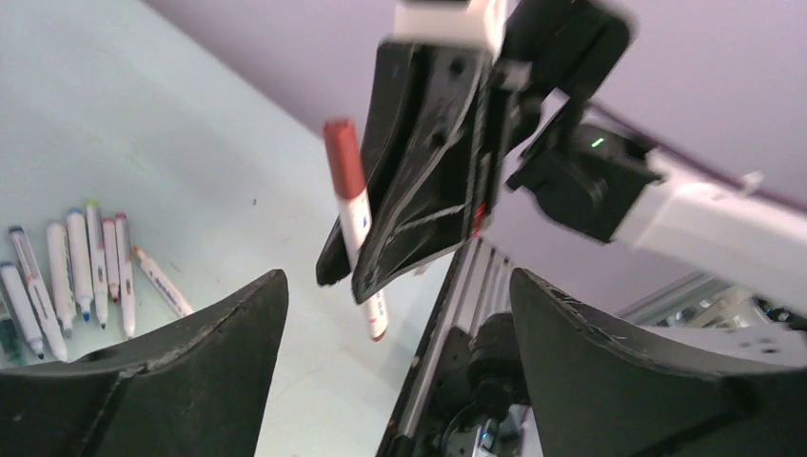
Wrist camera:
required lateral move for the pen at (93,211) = left
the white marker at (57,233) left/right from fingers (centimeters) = 30.1 to the left
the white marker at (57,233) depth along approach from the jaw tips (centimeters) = 14.1
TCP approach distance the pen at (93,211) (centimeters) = 17.6
